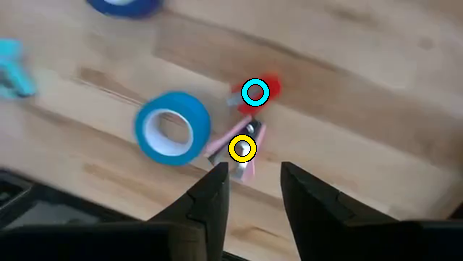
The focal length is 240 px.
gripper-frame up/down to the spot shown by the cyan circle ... up by 1.9 centimeters
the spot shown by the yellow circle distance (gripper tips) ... 10.2 centimeters
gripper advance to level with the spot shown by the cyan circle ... 9.3 centimeters
